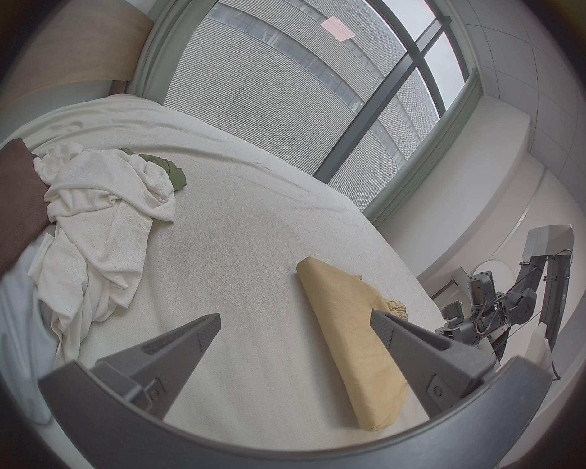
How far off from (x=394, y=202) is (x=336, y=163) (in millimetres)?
873

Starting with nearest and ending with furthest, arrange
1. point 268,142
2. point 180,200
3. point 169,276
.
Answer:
point 169,276
point 180,200
point 268,142

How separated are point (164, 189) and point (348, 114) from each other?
4.786 ft

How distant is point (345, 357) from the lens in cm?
14.9

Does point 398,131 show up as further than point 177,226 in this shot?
Yes

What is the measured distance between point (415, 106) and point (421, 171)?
2.239 ft

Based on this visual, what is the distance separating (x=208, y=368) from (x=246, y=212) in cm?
27.9

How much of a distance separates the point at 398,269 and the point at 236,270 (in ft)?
2.658

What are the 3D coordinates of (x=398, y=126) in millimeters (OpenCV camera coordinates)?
(981, -996, 1143)

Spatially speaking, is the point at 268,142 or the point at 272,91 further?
the point at 268,142

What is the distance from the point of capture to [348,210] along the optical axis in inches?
39.51

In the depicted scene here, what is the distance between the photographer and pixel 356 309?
0.738 ft

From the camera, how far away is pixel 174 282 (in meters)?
0.152

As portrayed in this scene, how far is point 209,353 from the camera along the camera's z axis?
0.405 feet

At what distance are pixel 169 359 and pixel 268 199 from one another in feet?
1.370

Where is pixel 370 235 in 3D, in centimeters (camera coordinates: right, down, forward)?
(43.1, 0.6, 84.4)

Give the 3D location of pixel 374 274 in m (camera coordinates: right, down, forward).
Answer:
(0.263, 0.130, 0.476)

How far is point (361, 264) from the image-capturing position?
0.474 m

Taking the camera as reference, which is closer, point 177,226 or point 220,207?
point 177,226

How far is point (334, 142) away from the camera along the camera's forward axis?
4.087 feet

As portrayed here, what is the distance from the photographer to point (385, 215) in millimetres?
1675

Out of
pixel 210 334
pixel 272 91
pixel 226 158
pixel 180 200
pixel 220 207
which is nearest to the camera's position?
pixel 210 334

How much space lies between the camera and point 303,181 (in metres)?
0.852
